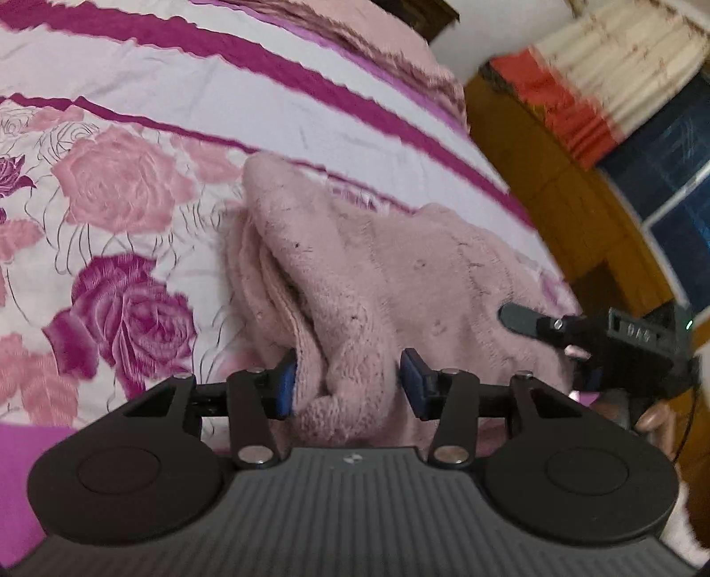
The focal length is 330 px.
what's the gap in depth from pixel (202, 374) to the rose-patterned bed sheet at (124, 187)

26mm

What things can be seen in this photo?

Pink fluffy cloth, rose-patterned bedding, curtain, window, grippers

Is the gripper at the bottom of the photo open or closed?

Open, with its fingers apart

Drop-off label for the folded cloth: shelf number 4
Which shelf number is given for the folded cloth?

The folded cloth should go on shelf number 4.

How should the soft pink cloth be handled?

Pinch a fold of it gently and lift slowly so it doesn't snag or slip.

